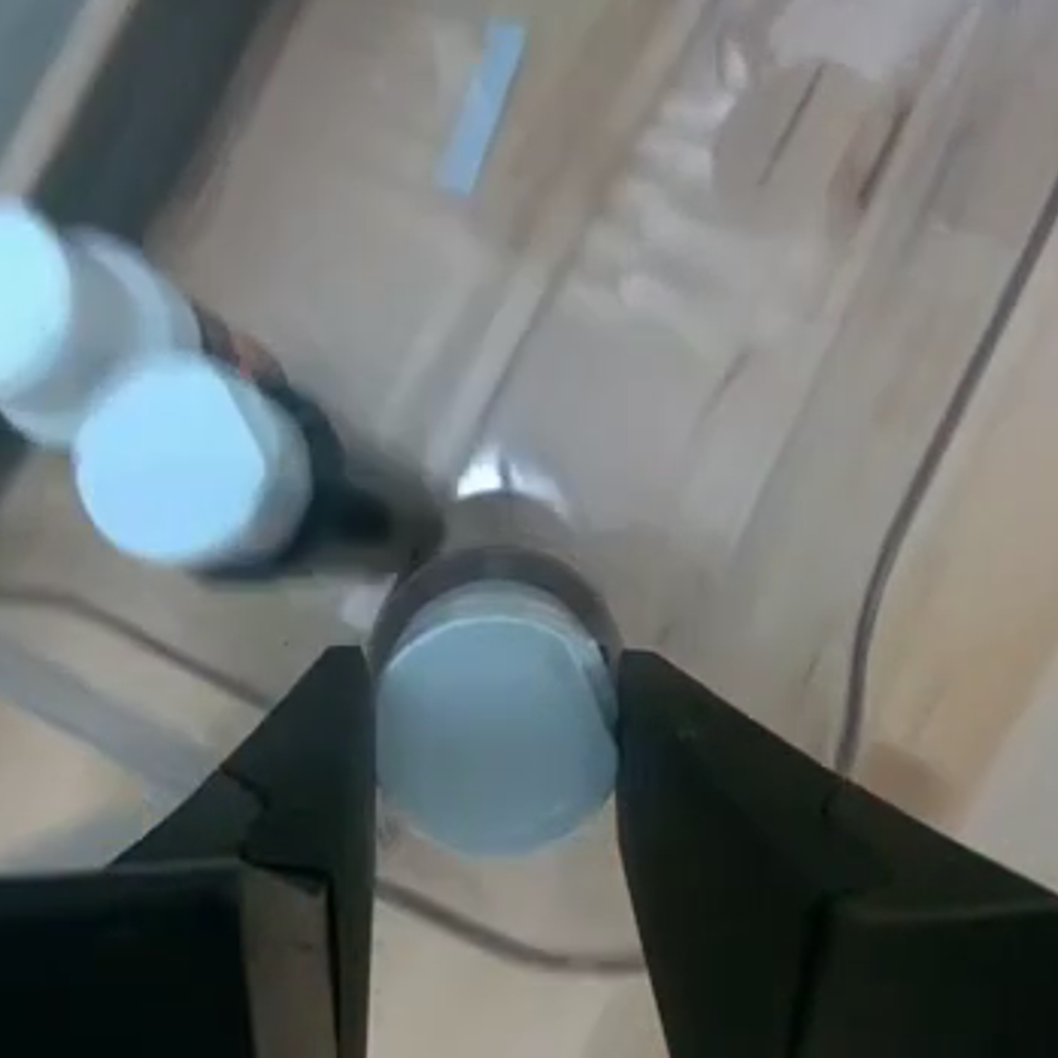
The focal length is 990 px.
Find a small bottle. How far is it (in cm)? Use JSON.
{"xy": [492, 710], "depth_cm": 9.5}
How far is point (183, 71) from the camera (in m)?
0.23
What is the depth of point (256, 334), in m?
0.23
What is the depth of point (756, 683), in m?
0.21
